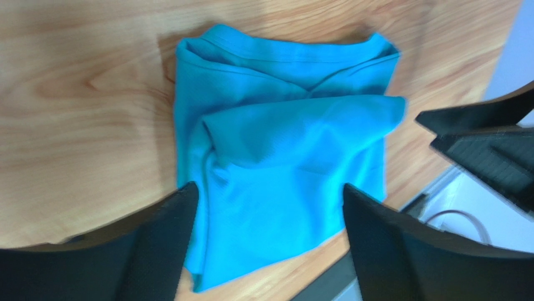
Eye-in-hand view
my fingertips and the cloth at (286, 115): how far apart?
55 mm
